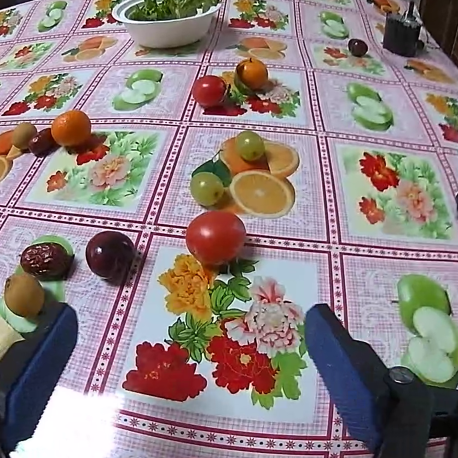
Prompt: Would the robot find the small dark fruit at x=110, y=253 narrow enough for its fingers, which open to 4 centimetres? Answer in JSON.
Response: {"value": true}

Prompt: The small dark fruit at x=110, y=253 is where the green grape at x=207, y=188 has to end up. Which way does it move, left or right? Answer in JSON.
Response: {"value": "left"}

